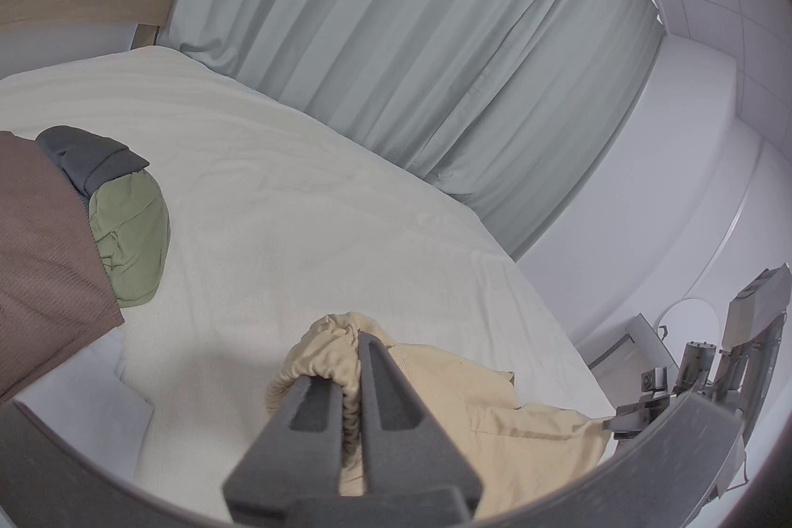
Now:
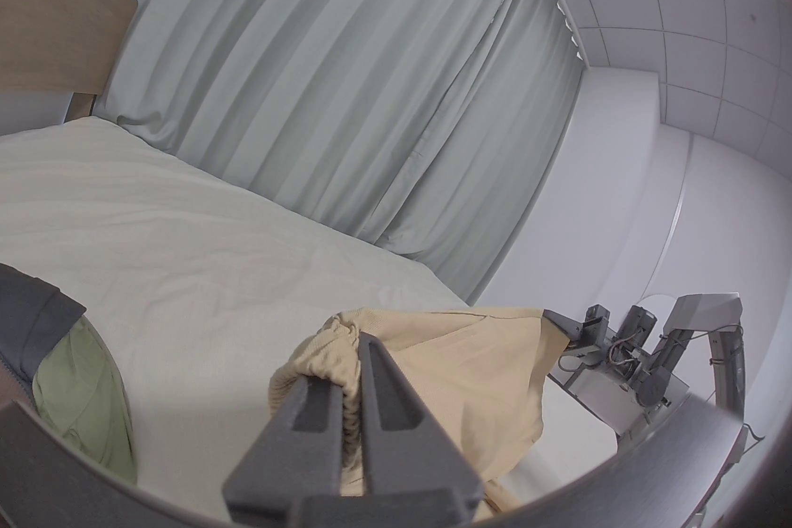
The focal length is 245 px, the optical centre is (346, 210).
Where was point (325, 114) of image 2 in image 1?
[382, 42]
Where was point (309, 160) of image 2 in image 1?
[364, 87]
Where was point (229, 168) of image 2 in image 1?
[286, 90]
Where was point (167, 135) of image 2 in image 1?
[228, 60]
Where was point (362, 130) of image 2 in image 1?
[419, 60]
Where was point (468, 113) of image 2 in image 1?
[534, 55]
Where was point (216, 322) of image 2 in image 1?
[259, 196]
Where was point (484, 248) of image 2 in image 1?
[536, 204]
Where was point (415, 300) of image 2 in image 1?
[454, 232]
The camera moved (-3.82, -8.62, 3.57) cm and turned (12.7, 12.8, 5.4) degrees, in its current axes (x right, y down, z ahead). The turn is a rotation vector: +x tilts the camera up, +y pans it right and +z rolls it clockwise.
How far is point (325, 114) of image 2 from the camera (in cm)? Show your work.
In image 1: (382, 42)
Lens distortion: too large to triangulate
Depth by eye ≈ 103.7 cm
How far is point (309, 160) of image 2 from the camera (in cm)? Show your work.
In image 1: (364, 87)
Lens distortion: too large to triangulate
Depth by eye ≈ 110.2 cm
